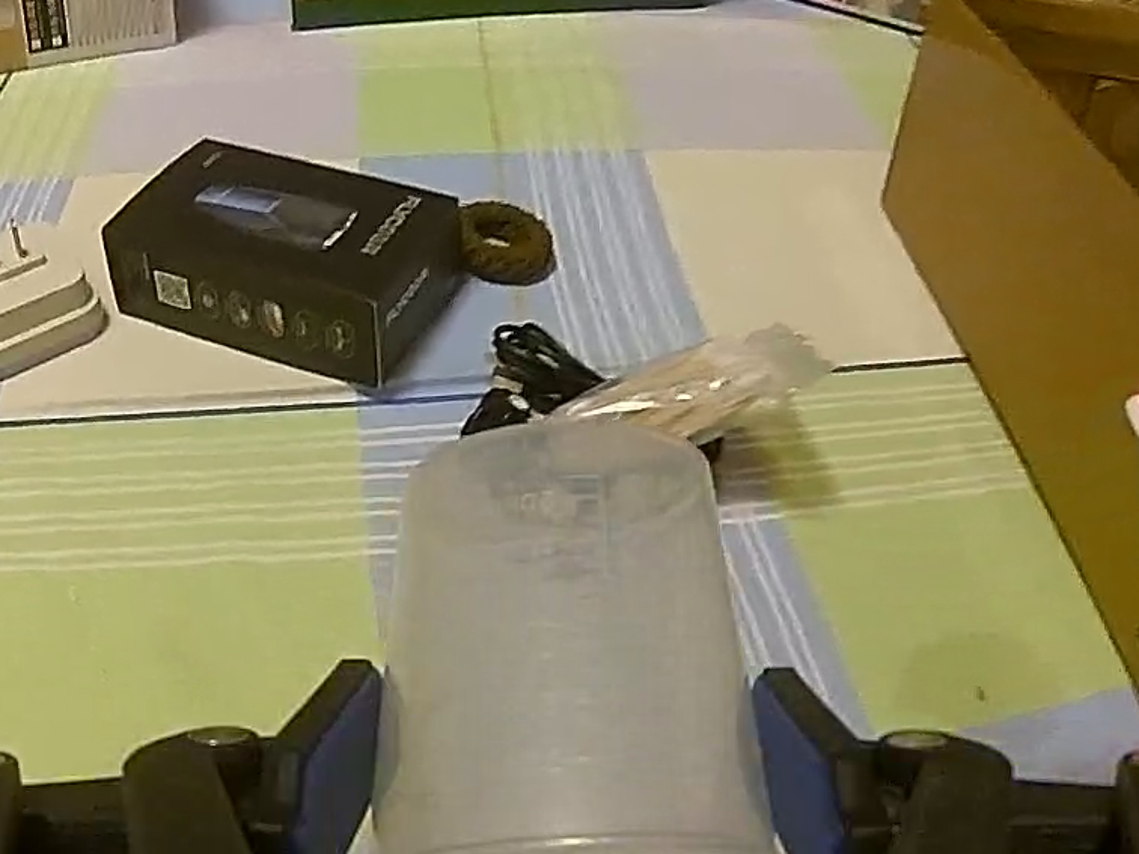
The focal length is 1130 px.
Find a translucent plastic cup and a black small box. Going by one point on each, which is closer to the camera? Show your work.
Translucent plastic cup: pixel (571, 755), depth ≈ 13.0 cm
Black small box: pixel (287, 259), depth ≈ 41.0 cm
Depths: 13.0 < 41.0
Closer to the camera: translucent plastic cup
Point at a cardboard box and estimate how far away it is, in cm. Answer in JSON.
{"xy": [1108, 184], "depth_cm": 35.1}
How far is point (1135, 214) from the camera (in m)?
0.337
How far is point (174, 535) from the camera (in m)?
0.370
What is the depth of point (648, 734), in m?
0.132
